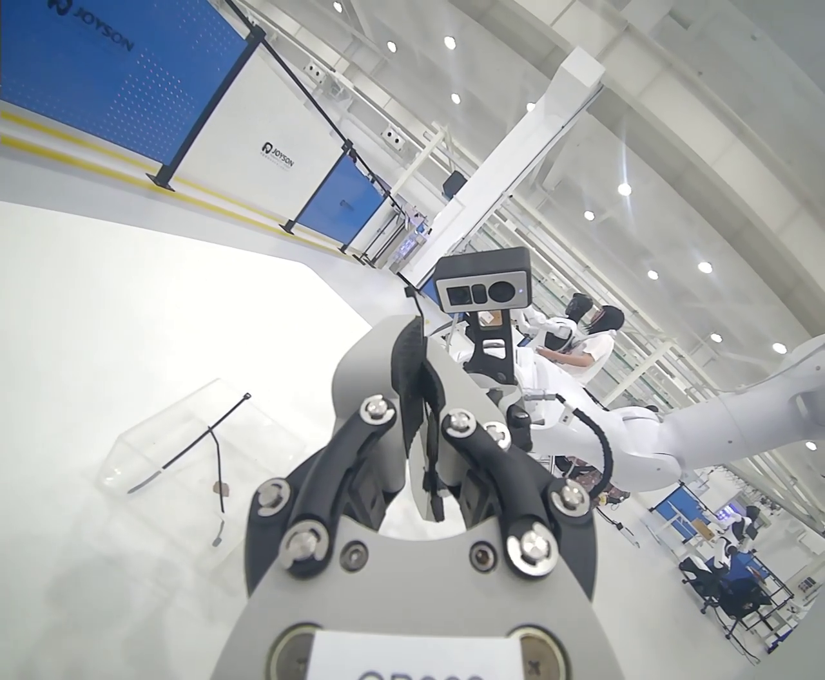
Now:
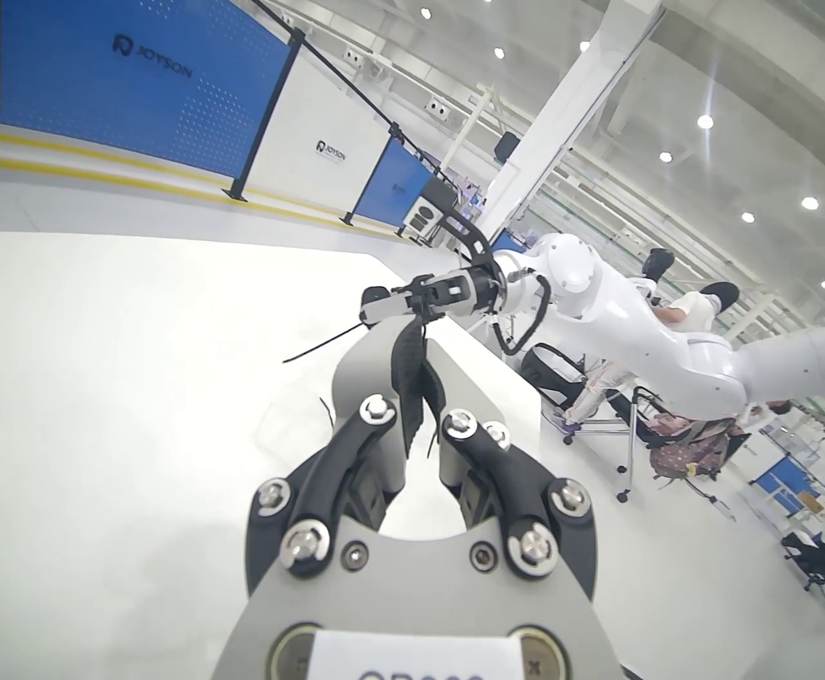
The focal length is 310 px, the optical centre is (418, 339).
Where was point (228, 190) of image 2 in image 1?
[154, 176]
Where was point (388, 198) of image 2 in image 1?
[335, 212]
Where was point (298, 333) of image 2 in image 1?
[201, 342]
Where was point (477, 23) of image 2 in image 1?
[438, 66]
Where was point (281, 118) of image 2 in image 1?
[228, 112]
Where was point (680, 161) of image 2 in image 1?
[601, 221]
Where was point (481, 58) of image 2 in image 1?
[439, 99]
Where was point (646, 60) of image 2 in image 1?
[581, 128]
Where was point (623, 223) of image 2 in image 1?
[550, 268]
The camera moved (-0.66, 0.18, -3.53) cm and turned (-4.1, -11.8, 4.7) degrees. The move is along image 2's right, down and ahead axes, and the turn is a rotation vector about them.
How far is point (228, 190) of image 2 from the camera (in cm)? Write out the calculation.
In image 1: (154, 176)
Lens distortion: too large to triangulate
Depth ~ 217.5 cm
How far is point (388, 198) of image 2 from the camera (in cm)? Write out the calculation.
In image 1: (335, 212)
Lens distortion: small
Without the rotation = (335, 212) rotated by (4.1, 11.8, -4.7) degrees = (388, 195)
Parallax in y = 195 - 198 = -3 px, too small to triangulate
Depth ~ 370.8 cm
